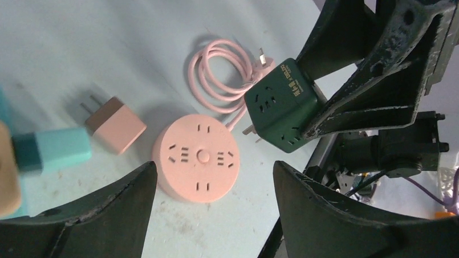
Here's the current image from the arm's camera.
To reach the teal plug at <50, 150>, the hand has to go left.
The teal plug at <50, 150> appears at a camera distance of 6.5 in.
